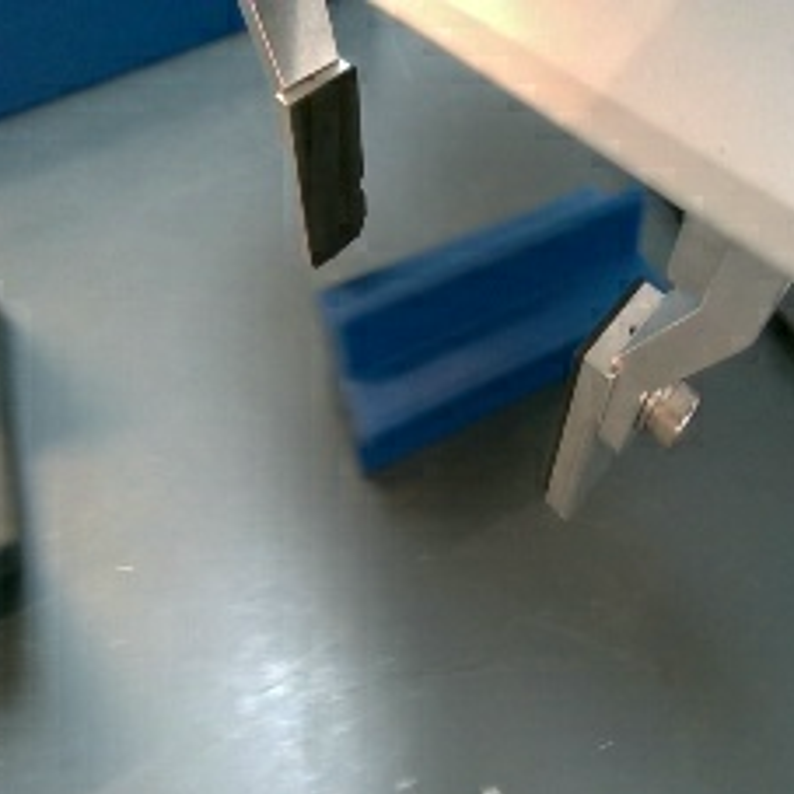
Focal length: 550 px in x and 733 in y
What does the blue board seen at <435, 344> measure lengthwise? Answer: 101 millimetres.
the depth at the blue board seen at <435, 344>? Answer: 157 millimetres.
